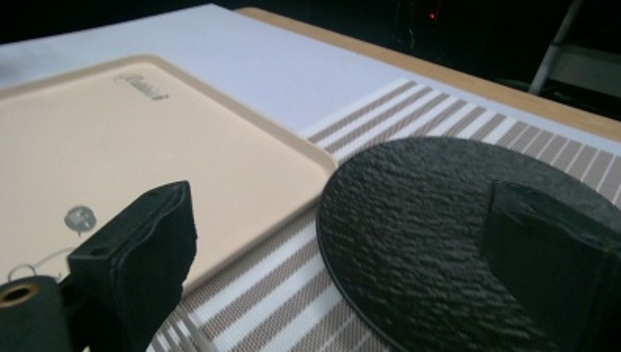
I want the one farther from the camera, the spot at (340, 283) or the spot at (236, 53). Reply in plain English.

Depth comparison of the spot at (340, 283) and the spot at (236, 53): the farther is the spot at (236, 53).

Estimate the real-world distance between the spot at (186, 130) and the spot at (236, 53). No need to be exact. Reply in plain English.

Between the spot at (186, 130) and the spot at (236, 53), the distance is 22 cm.

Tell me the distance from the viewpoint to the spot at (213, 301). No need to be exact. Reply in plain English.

The distance from the camera to the spot at (213, 301) is 20 cm.

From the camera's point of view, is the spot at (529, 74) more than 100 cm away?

Yep.

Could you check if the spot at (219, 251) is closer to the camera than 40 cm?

Yep.

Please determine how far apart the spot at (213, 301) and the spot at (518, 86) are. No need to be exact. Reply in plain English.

Measured in 3D, the distance from the spot at (213, 301) to the spot at (518, 86) is 171 cm.

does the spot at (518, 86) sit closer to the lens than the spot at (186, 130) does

Nope.

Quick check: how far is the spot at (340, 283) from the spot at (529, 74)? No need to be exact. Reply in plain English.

The vector from the spot at (340, 283) to the spot at (529, 74) has a length of 166 cm.

